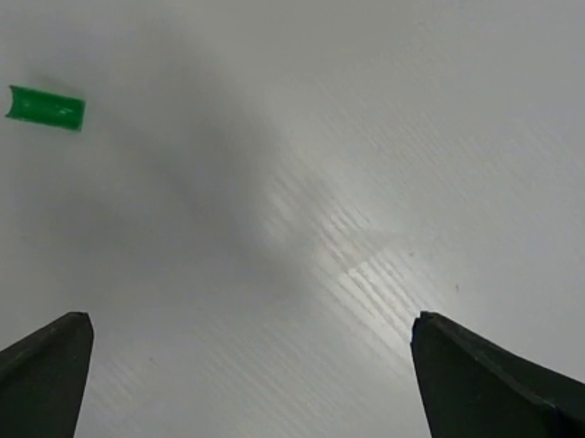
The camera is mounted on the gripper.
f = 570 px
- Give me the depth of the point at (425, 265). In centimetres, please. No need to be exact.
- Around 30 cm.
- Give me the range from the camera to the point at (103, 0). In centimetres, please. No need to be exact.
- I'd say 28 cm.
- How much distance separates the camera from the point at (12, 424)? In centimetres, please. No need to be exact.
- 10 cm or so.
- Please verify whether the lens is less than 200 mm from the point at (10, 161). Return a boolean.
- false
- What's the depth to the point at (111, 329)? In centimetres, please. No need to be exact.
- Approximately 29 cm.
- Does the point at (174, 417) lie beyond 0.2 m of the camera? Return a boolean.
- true
